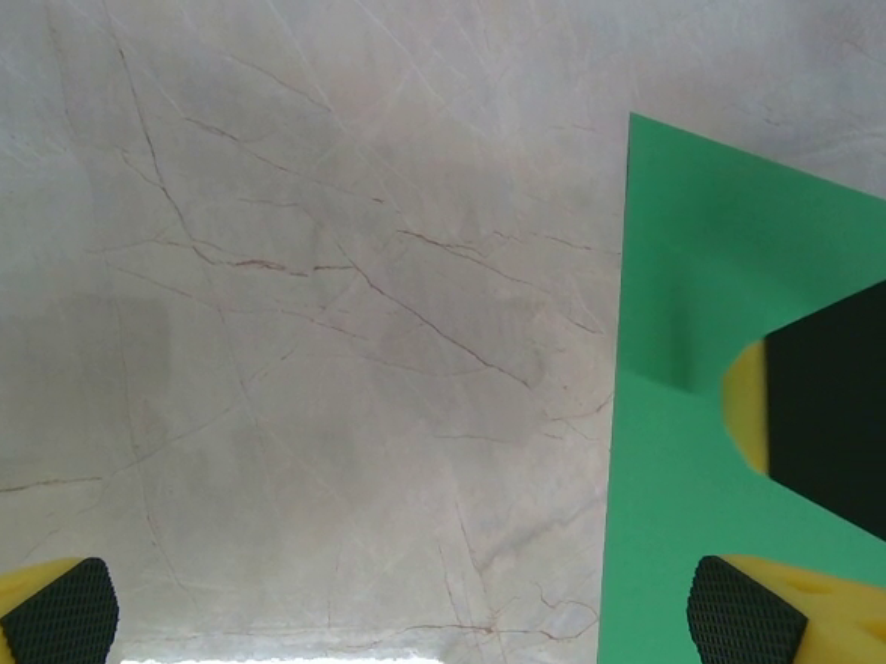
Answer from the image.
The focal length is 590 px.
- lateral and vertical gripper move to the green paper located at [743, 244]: 120 mm right, 20 mm up
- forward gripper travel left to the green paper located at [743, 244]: 132 mm
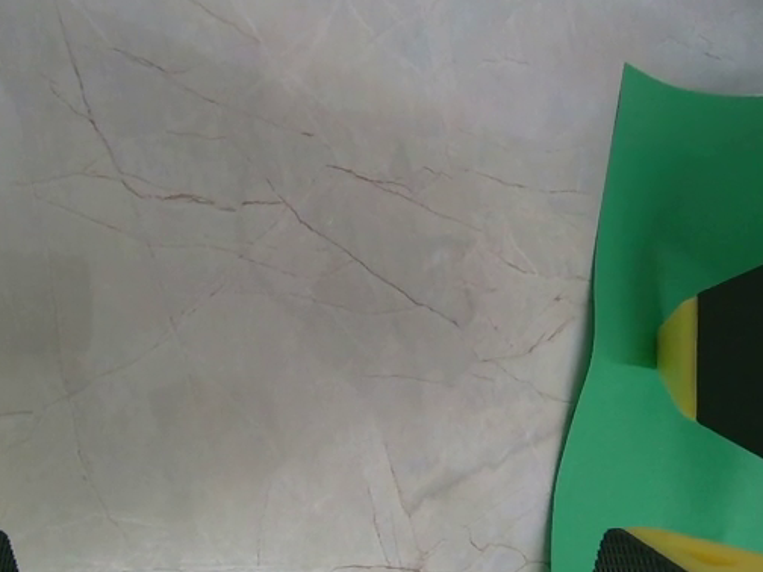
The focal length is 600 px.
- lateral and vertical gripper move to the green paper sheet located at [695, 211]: 135 mm right, 22 mm up
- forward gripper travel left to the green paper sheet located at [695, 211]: 131 mm
